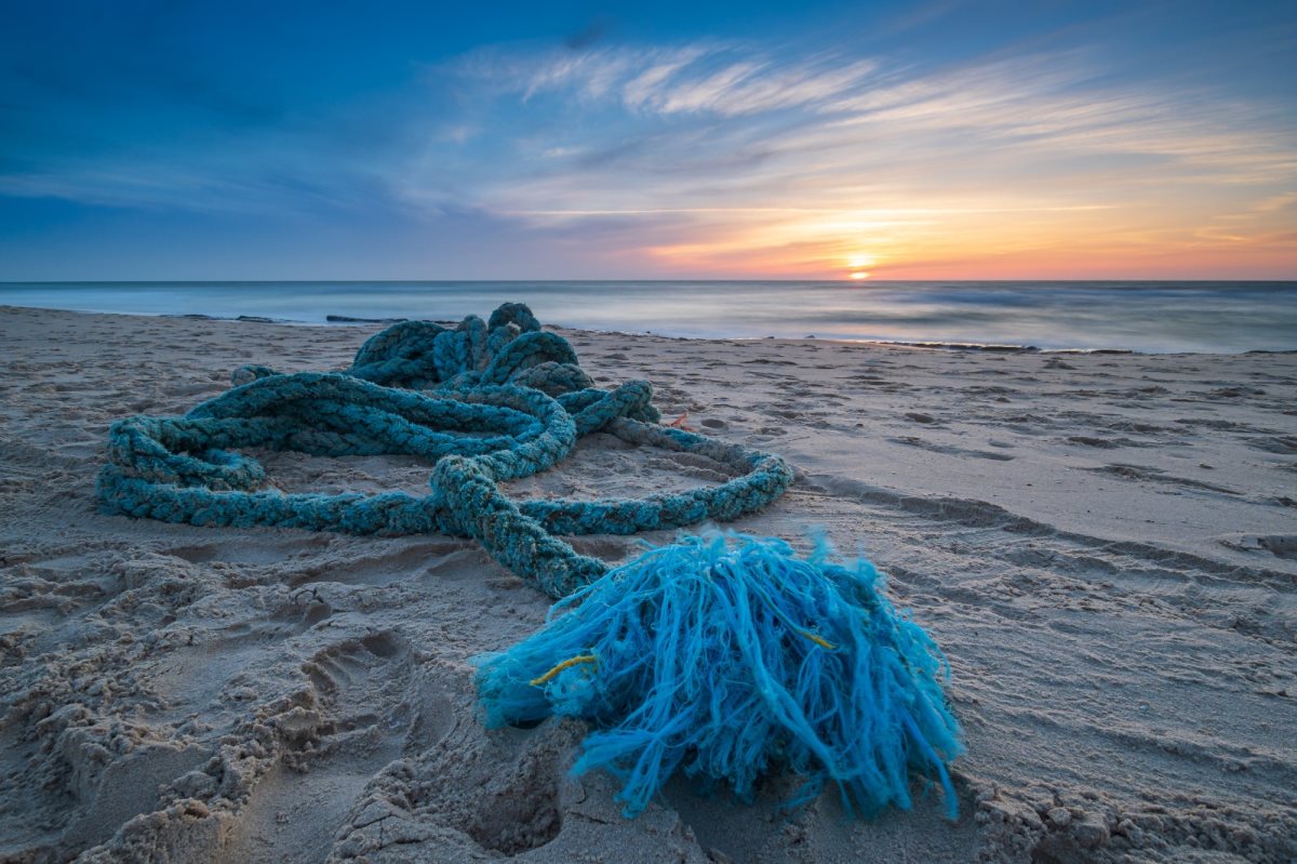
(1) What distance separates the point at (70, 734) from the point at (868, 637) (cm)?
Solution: ~88.6 centimetres.
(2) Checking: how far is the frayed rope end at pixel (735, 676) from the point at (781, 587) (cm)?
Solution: ~12.1 centimetres.
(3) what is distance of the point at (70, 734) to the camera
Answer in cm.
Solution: ~93.7 centimetres.
